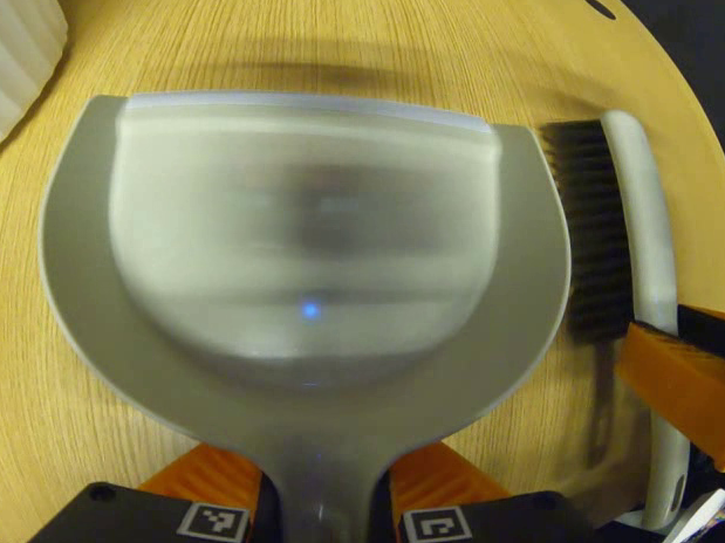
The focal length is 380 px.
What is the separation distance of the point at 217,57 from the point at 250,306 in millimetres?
133

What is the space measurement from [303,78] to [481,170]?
9.1 centimetres

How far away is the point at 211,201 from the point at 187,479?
103 mm

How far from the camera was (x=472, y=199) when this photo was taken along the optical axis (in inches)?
5.63

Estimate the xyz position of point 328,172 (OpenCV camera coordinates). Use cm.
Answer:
(-1.2, -4.1, 13.1)

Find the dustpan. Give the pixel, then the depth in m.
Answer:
(303, 234), 0.130 m

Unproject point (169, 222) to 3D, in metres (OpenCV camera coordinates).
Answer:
(-0.068, -0.020, 0.119)

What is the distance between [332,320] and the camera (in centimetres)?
12.9

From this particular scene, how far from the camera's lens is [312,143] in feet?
0.42

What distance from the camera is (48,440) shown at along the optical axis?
109mm

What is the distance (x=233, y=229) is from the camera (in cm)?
12.4

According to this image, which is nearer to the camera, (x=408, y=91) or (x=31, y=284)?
(x=31, y=284)

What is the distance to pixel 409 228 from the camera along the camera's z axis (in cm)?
13.8

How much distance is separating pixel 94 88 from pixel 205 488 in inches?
7.67

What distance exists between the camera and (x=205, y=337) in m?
0.12

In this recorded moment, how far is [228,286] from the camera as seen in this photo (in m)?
0.12
